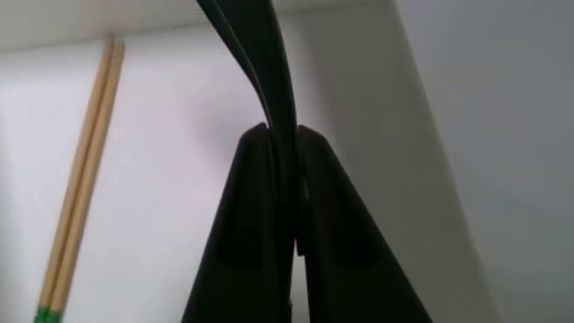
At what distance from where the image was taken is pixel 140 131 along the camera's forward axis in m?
0.25

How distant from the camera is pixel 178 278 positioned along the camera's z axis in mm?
243

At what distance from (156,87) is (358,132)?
13.5 centimetres

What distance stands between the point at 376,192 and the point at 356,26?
0.12 m

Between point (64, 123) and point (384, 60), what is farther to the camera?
point (384, 60)

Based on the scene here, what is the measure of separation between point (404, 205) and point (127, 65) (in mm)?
200

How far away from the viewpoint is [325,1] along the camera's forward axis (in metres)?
0.29

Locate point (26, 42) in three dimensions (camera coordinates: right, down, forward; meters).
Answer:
(-0.153, -0.070, 0.233)

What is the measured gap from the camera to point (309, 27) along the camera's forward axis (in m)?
0.29

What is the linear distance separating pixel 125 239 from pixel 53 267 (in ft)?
0.13

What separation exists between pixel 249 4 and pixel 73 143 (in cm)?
19.3

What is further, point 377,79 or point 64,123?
point 377,79

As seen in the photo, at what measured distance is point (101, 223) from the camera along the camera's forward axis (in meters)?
0.24

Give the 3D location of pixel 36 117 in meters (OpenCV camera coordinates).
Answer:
(-0.148, -0.026, 0.236)

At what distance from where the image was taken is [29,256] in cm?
22.4

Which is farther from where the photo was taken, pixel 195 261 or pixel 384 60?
pixel 384 60

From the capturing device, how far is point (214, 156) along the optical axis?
26.0 centimetres

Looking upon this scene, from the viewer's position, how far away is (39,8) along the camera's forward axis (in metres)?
0.21

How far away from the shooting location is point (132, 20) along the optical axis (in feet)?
0.80

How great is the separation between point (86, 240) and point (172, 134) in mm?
80

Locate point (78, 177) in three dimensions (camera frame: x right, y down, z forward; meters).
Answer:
(-0.122, 0.009, 0.236)
